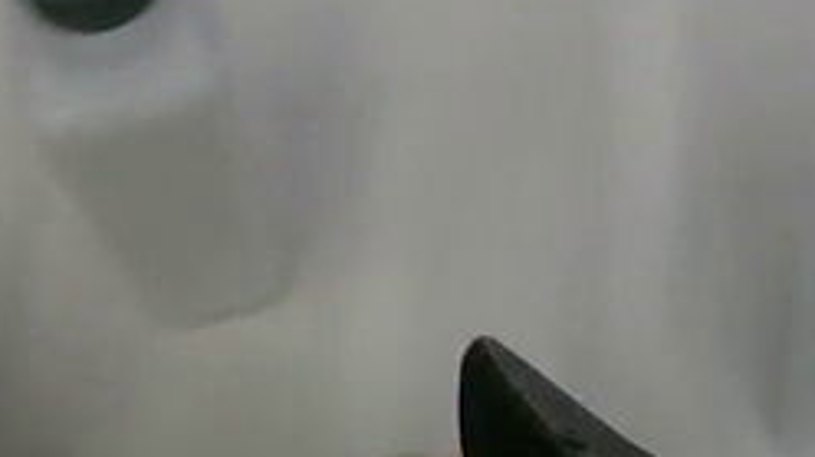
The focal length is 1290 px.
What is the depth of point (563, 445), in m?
0.11
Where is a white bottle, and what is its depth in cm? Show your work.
Pixel: (146, 87)
Opposite edges: (30, 119), (226, 63)
Size in pixels = √((226 − 30)² + (119 − 63)²) = 204 px
Physical size ≈ 4.5 cm
Distance from the camera = focal length × physical size / size in pixels = 1290 × 4.5 / 204 = 28.5 cm
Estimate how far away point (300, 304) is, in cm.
42.3
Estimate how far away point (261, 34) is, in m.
0.46
